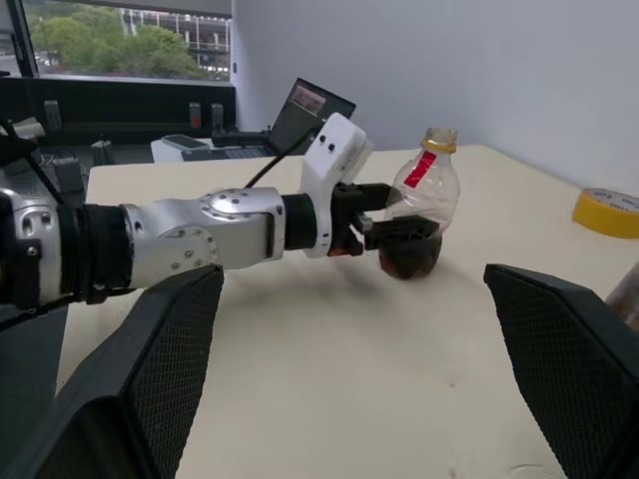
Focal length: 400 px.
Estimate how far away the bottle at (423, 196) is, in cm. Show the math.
True size ≈ 14.1 cm
Opposite edges: (400, 277), (444, 128)
Size in pixels = √((444 − 400)² + (277 − 128)²) = 155 px
Distance = focal length × true size ÷ size in pixels = 400 × 14.1 ÷ 155 = 36.4 cm
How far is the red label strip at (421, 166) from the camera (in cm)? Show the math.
True size ≈ 3.3 cm
Opposite edges: (409, 186), (431, 153)
Size in pixels = √((431 − 409)² + (186 − 153)²) = 40 px
Distance = focal length × true size ÷ size in pixels = 400 × 3.3 ÷ 40 = 33.0 cm
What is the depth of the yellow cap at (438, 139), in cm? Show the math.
True size ≈ 2.6 cm
Opposite edges: (425, 138), (455, 141)
Size in pixels = √((455 − 425)² + (141 − 138)²) = 30 px
Distance = focal length × true size ÷ size in pixels = 400 × 2.6 ÷ 30 = 34.7 cm
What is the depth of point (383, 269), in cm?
39.2
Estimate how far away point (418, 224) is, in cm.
34.3
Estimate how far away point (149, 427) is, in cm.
6.2
